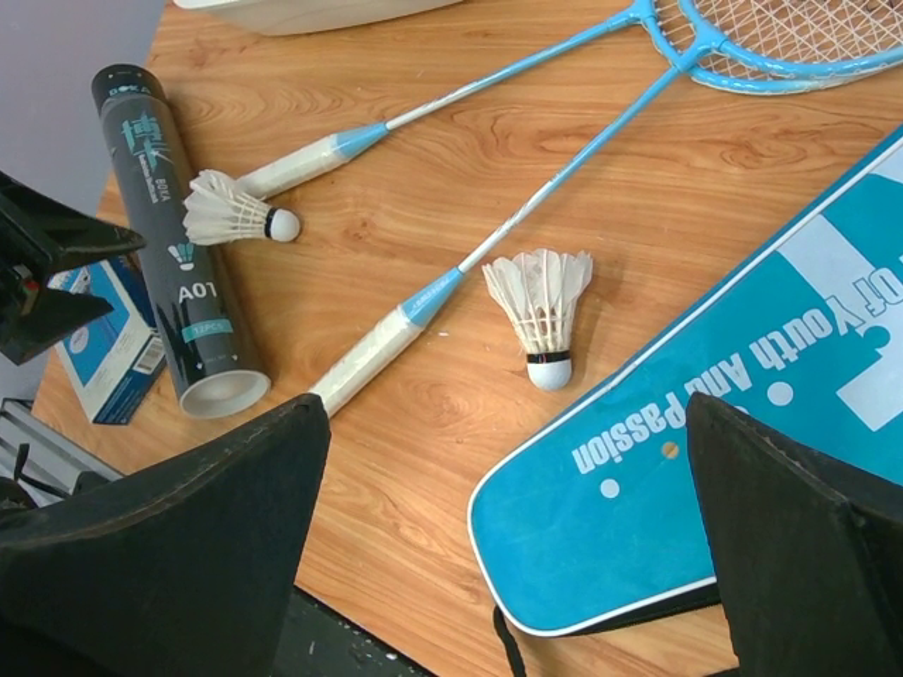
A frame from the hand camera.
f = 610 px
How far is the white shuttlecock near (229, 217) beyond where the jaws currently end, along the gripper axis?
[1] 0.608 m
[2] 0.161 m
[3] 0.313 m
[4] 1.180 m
3
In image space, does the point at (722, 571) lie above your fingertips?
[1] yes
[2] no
2
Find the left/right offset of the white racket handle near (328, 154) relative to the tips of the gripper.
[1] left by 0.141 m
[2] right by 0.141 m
1
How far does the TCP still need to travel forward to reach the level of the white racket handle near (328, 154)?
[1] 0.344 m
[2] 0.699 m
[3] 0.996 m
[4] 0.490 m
1
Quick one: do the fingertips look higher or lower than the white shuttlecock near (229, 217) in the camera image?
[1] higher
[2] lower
2
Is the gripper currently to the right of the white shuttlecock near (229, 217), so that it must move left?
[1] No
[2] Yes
2
